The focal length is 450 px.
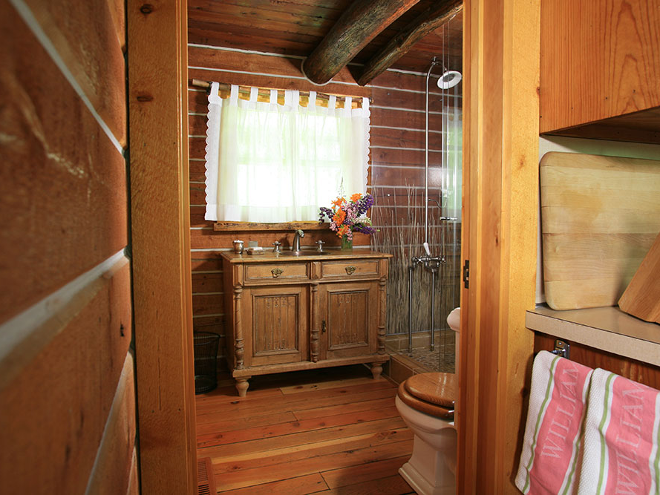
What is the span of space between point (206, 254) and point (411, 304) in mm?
1609

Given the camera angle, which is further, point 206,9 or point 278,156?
point 278,156

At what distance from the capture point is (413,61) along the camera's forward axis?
11.8ft

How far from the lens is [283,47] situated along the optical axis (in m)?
3.32

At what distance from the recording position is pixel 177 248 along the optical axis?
0.94 meters

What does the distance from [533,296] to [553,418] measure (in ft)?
1.05

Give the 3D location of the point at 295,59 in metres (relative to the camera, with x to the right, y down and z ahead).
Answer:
(-0.26, -1.46, 3.46)

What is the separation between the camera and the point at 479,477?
1279 mm

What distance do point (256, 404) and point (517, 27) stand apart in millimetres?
2494

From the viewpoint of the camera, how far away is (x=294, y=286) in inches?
119

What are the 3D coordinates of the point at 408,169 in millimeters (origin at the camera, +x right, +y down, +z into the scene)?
(661, -655, 3761)

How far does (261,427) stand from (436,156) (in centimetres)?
241

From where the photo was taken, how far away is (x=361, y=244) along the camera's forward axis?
3698mm

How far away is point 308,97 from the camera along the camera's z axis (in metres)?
3.45

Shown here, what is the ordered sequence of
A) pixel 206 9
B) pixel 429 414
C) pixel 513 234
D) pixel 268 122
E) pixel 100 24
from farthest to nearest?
1. pixel 268 122
2. pixel 206 9
3. pixel 429 414
4. pixel 513 234
5. pixel 100 24

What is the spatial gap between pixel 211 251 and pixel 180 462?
2451mm

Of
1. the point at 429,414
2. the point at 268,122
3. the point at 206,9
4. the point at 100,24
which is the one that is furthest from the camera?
the point at 268,122

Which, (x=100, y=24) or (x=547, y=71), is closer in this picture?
(x=100, y=24)

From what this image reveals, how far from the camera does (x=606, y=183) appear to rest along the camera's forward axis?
130 cm

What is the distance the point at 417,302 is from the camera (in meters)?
3.48

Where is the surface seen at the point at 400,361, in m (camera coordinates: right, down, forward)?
(0.51, 0.82, 3.21)

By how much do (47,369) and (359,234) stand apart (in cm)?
345

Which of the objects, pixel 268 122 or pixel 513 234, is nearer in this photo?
pixel 513 234
